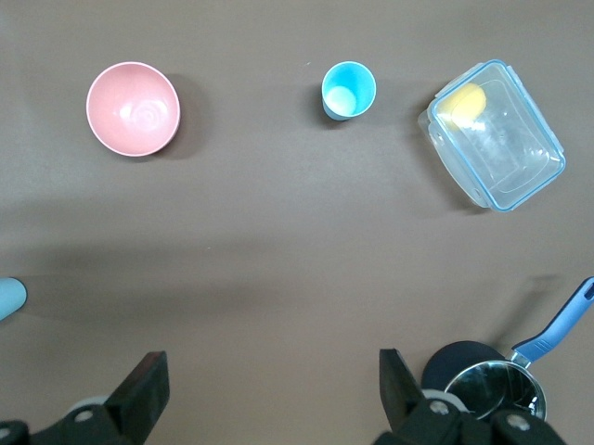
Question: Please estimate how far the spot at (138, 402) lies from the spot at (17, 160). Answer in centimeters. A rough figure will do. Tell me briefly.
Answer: Measured in 3D, the distance from the spot at (138, 402) to the spot at (17, 160) is 62 centimeters.

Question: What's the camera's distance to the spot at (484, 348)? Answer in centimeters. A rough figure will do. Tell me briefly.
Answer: From where the picture was taken, the spot at (484, 348) is about 60 centimeters away.

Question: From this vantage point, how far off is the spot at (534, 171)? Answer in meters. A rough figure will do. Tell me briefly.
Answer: The spot at (534, 171) has a depth from the camera of 0.55 meters.

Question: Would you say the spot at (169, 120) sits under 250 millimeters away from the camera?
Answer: No.

